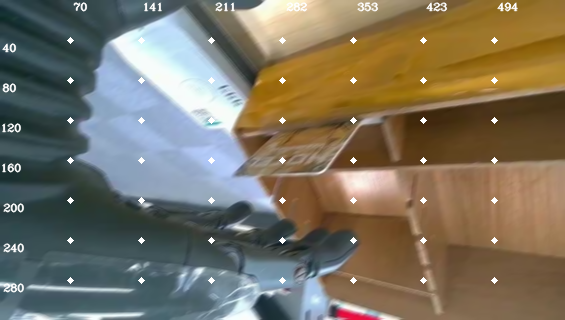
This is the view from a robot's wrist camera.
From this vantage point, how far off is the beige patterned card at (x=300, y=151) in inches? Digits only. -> 5.3
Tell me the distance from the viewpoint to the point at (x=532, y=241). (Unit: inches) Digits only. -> 7.2
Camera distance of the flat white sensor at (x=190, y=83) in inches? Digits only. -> 8.9
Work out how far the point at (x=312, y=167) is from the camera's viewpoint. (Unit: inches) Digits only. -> 4.6
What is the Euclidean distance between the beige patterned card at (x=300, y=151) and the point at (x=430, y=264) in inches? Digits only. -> 4.6
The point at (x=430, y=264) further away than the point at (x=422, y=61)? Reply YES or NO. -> YES
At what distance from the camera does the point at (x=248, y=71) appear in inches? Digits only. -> 8.6
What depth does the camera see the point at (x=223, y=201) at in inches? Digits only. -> 142.0
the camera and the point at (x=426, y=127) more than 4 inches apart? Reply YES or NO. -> YES
